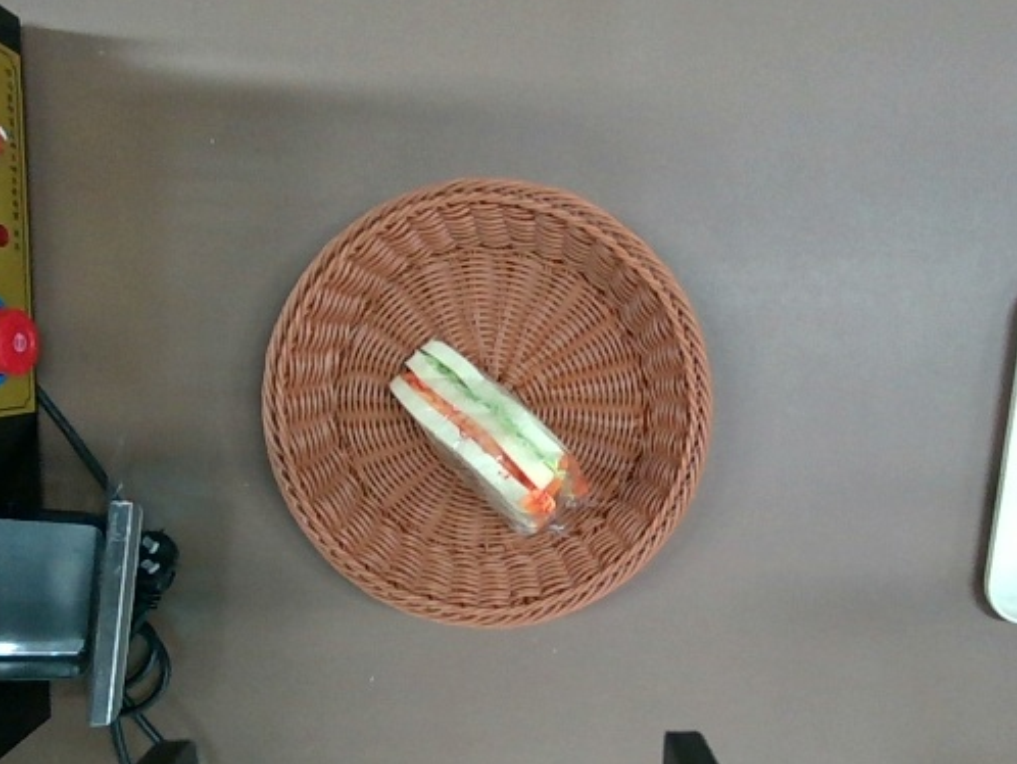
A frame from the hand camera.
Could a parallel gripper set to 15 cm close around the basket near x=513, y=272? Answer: No.
